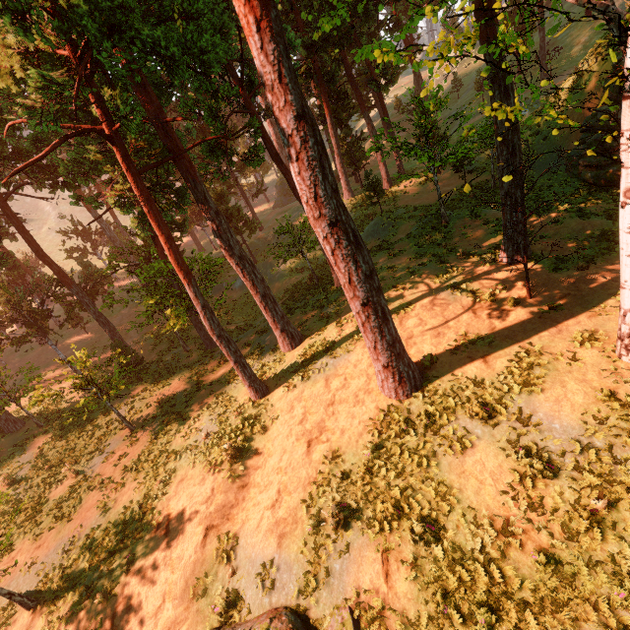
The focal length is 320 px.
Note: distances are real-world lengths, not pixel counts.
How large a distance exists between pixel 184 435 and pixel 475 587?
12916 millimetres

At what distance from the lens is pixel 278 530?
917cm

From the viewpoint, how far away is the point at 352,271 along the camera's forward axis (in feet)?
28.4

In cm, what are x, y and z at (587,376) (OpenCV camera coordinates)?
(751, 170, 870)

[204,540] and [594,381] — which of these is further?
[204,540]

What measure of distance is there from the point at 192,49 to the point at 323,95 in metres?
24.6

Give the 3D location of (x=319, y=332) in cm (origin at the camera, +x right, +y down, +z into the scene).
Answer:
(23, 90, 1639)

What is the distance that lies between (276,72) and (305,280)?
21208mm

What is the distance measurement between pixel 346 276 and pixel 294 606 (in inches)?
327

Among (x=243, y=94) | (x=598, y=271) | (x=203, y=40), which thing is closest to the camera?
(x=203, y=40)

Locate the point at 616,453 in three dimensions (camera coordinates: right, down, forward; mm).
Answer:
(6738, 3089, 7035)

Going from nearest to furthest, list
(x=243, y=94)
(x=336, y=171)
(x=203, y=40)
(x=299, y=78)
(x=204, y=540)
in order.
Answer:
(x=203, y=40), (x=204, y=540), (x=243, y=94), (x=299, y=78), (x=336, y=171)

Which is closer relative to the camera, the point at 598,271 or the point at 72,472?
the point at 598,271

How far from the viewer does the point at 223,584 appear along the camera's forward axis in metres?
9.14

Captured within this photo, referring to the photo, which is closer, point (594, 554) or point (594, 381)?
point (594, 554)

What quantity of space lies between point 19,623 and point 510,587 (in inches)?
607

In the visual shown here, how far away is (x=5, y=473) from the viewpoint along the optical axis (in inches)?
688

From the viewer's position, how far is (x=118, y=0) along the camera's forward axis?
24.9ft

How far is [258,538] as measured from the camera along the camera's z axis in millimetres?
9352

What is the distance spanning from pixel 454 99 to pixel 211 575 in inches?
2453

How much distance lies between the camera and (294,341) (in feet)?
54.1

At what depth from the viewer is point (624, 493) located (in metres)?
6.44

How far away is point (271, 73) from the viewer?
6840 mm
